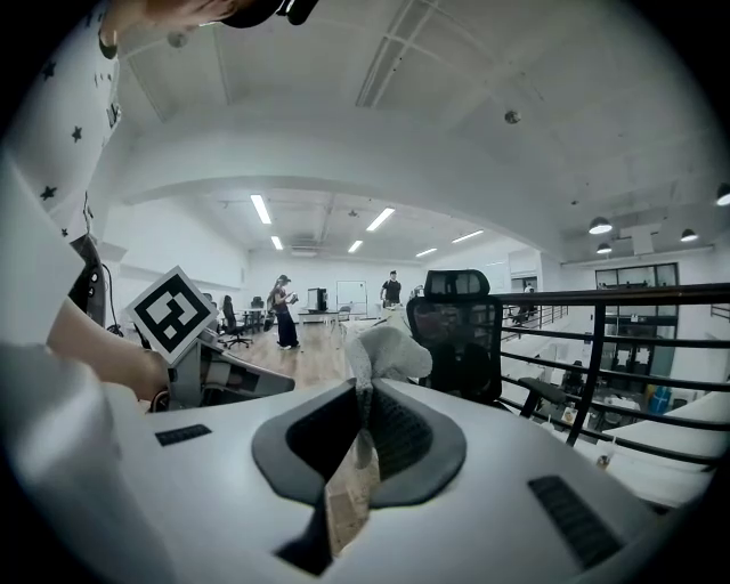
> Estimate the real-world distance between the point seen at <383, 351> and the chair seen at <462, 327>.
0.84 m.
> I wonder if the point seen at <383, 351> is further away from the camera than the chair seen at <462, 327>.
No.
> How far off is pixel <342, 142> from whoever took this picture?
1.39 m.
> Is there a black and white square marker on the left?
Yes, there is.
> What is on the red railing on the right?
The railing on the right is black, not red, and nothing obvious is sitting on it.
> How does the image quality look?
It is a wide fisheye view with dark corners, muted colours and somewhat soft detail.
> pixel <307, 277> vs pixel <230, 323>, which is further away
Pixel <307, 277>.
